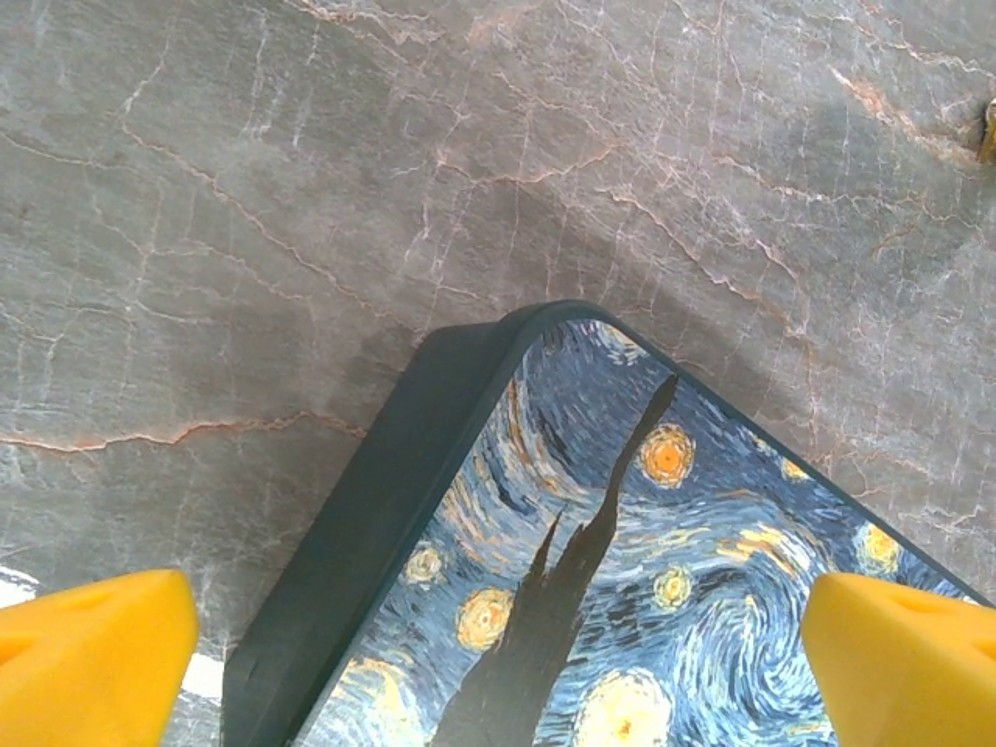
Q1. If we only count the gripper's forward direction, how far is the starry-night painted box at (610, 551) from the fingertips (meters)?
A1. 0.023 meters

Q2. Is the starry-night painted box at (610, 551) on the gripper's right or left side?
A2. right

